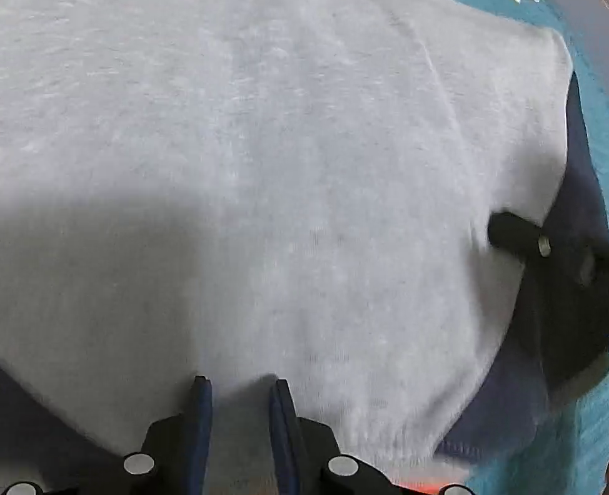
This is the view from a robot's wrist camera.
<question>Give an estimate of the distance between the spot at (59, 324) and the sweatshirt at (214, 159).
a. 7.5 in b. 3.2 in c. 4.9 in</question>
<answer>b. 3.2 in</answer>
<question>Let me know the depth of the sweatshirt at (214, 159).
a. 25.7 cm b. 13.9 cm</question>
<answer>b. 13.9 cm</answer>
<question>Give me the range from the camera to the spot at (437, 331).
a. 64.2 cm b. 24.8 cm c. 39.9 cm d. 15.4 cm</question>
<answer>d. 15.4 cm</answer>
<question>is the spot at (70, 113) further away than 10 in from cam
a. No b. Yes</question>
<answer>a. No</answer>
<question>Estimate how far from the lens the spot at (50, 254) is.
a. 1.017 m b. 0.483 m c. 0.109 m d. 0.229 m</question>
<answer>c. 0.109 m</answer>
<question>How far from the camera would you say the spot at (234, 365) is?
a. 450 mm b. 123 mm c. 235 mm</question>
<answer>b. 123 mm</answer>
